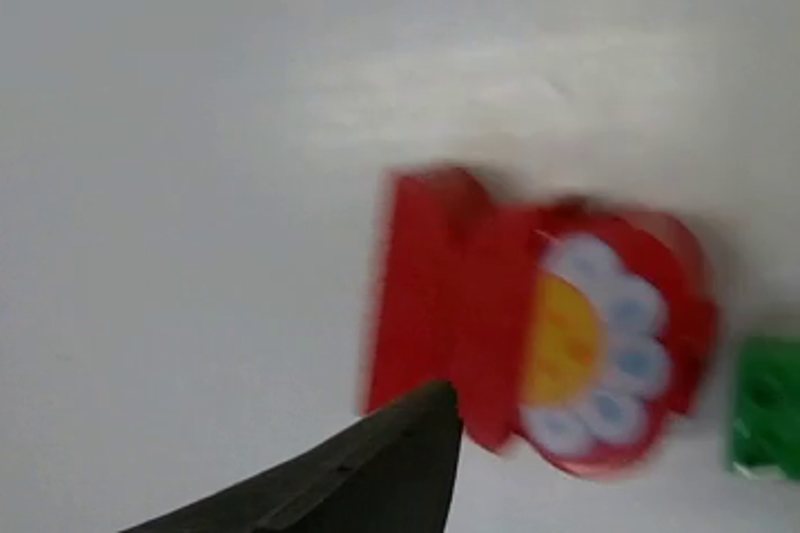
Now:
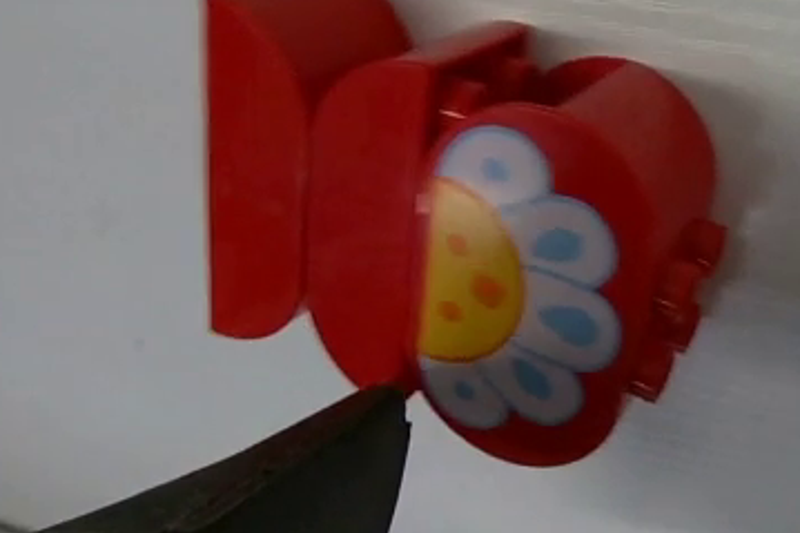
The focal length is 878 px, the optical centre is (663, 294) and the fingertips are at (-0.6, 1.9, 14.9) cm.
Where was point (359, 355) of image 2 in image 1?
[481, 417]
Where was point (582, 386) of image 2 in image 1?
[642, 409]
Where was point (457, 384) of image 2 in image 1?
[553, 423]
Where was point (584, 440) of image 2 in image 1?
[644, 450]
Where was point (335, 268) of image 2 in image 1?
[467, 355]
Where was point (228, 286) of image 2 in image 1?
[385, 381]
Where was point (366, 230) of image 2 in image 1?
[489, 323]
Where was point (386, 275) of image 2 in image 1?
[502, 353]
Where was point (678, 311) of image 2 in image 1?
[700, 351]
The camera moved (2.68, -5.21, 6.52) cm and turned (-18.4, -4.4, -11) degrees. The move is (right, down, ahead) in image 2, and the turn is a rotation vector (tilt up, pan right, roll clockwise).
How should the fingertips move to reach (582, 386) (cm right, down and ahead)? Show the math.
In image 1: (642, 409)
Lens distortion: small
With the camera's turn undone = (642, 409) rotated by (18.4, 4.4, 11) degrees = (715, 126)
Disparity in y = 126 - 386 = -260 px
Pixels from centre = 126 - 294 = -168 px
Depth = (focal length * move down - pixels from centre * move ahead) / disparity = (878 * (-5.21) - (-168) * 6.52) / (-260) = (-4574.38 - (-1095.36)) / (-260) = -3479.02 / (-260) = 13.4 cm
Right of the camera = (x - centre x) * depth / focal length = (582 - 663) * 13.4 / 878 = -1.2 cm
Down from the camera = (y - centre y) * depth / focal length = (386 - 294) * 13.4 / 878 = 1.4 cm
Offset = (right, down, depth) - fingertips = (-1.2, 1.4, 13.4) - (-0.6, 1.9, 14.9) = (-0.6, -0.5, -1.5) cm
Between the fingers? maybe
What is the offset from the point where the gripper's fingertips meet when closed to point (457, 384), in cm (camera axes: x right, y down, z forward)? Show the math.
In image 1: (553, 423)
Lens distortion: small
With the camera's turn undone = (553, 423) rotated by (18.4, 4.4, 11) degrees = (625, 123)
Disparity in y = 123 - 384 = -261 px
Pixels from centre = 123 - 294 = -171 px
Depth = (focal length * move down - pixels from centre * move ahead) / disparity = (878 * (-5.21) - (-171) * 6.52) / (-261) = (-4574.38 - (-1114.92)) / (-261) = -3459.46 / (-261) = 13.3 cm
Right of the camera = (x - centre x) * depth / focal length = (457 - 663) * 13.3 / 878 = -3.1 cm
Down from the camera = (y - centre y) * depth / focal length = (384 - 294) * 13.3 / 878 = 1.4 cm
Offset = (right, down, depth) - fingertips = (-3.1, 1.4, 13.3) - (-0.6, 1.9, 14.9) = (-2.5, -0.5, -1.6) cm
Between the fingers? maybe
